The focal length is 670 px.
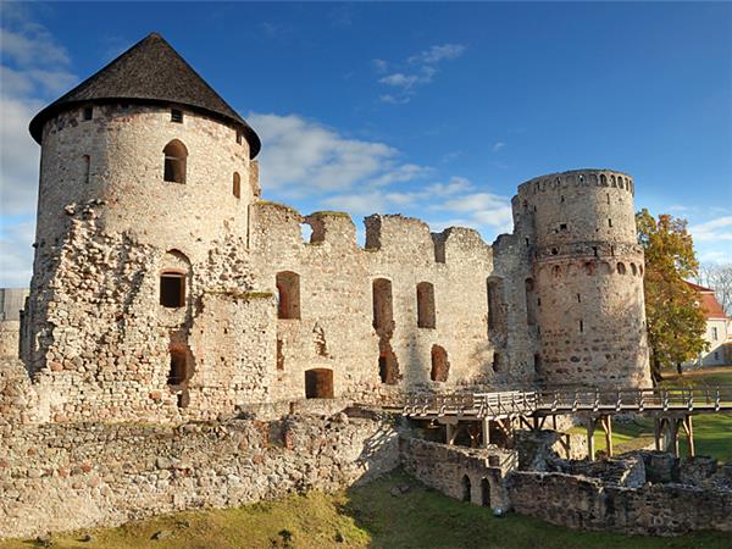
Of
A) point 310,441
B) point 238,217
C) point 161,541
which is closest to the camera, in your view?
point 161,541

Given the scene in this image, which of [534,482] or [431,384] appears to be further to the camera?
[431,384]

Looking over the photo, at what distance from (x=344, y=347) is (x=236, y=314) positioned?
610 cm

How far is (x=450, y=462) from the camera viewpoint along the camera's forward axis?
1781cm

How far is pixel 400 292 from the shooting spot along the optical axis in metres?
27.5

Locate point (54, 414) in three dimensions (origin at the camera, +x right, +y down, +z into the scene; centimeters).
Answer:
(-793, 355, 1711)

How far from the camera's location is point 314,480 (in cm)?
1756

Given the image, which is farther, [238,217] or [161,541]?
[238,217]

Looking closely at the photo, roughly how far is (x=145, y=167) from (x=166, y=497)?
944 centimetres

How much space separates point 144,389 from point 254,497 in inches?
177

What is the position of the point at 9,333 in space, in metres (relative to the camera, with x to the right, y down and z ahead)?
(-17.59, 2.92, 33.16)

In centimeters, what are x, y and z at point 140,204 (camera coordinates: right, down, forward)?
(-654, -204, 1955)

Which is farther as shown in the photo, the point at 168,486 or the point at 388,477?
the point at 388,477

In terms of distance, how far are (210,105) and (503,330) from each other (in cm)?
1688

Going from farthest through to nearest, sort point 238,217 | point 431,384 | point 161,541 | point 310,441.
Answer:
point 431,384 > point 238,217 > point 310,441 > point 161,541

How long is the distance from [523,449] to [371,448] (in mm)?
4602

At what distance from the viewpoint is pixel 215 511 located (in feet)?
51.7

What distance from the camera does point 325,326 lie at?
2494cm

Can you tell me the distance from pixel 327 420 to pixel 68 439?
271 inches

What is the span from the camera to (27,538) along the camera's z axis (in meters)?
13.9

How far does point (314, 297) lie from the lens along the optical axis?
980 inches

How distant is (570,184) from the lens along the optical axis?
102 feet

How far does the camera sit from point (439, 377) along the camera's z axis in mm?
28641
